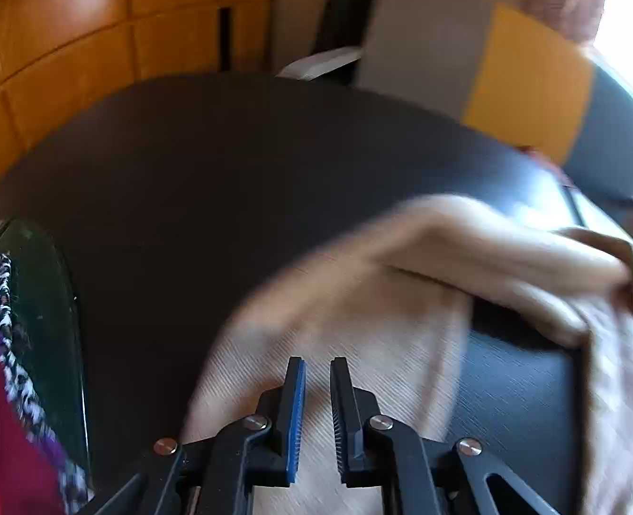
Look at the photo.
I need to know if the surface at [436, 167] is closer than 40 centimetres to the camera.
Yes.
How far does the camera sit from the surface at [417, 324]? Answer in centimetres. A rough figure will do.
14 centimetres or so.
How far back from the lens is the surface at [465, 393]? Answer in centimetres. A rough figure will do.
About 12 centimetres from the camera.
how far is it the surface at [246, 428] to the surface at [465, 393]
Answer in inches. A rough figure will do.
Best guess: 4 inches.
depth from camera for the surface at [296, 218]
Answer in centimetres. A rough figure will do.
18 centimetres.
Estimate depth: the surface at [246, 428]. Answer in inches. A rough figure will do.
Depth: 3 inches.
